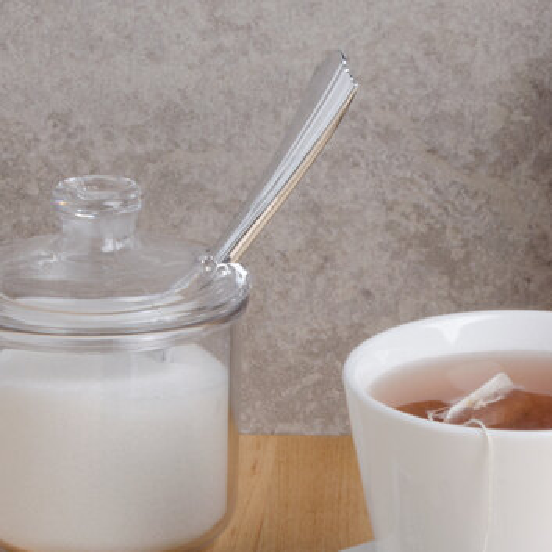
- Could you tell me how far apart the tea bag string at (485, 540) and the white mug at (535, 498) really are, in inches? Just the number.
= 0.7
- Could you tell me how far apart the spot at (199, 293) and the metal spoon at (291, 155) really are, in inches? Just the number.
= 2.1
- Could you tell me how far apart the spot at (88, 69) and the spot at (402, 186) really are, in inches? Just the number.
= 4.1
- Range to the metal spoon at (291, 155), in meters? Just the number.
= 0.645
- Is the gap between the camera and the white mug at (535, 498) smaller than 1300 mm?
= yes
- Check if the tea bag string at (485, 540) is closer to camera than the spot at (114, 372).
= yes
